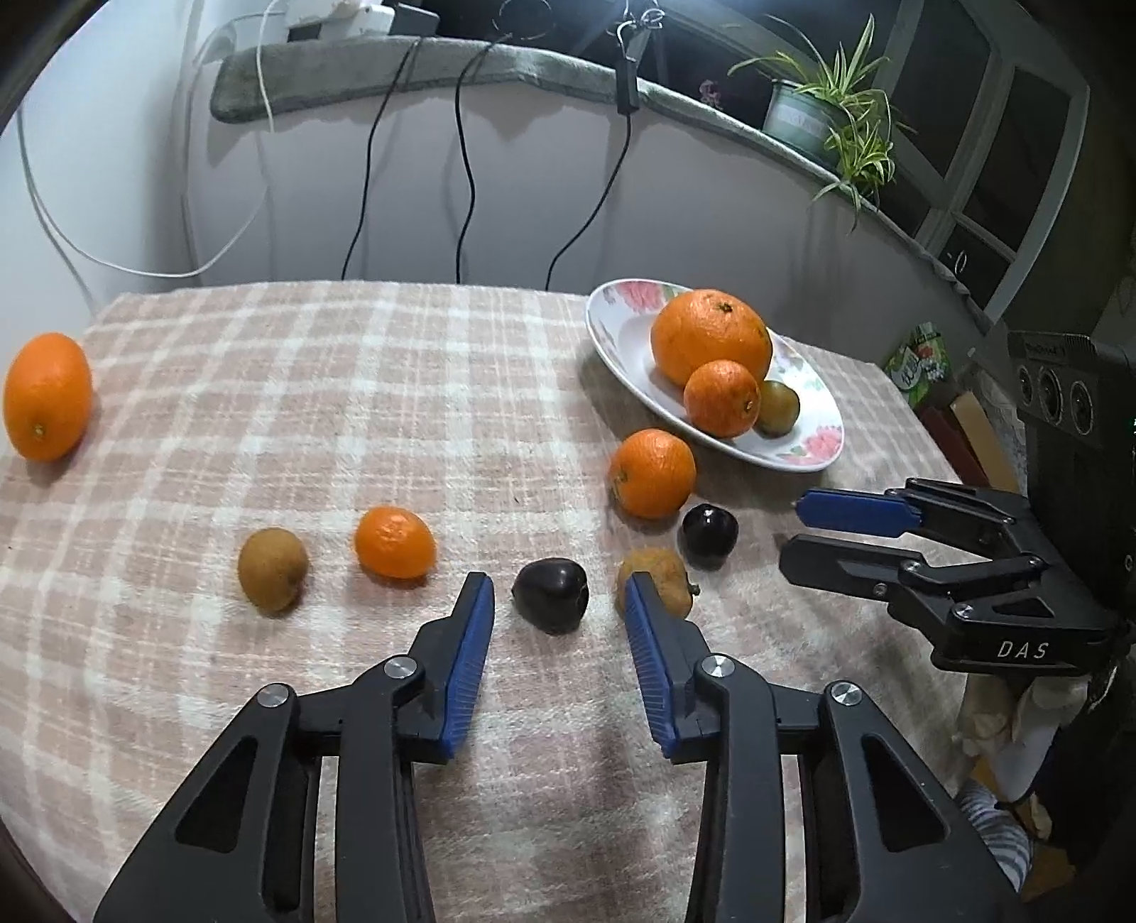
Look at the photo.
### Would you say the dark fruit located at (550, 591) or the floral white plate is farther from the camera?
It would be the floral white plate.

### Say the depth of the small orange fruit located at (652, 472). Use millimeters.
It's roughly 168 millimetres from the lens.

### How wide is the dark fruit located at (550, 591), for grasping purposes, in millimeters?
Roughly 25 millimetres.

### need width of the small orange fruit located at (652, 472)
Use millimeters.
My estimate is 35 millimetres.

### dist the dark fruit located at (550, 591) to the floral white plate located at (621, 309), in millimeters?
Close to 195 millimetres.

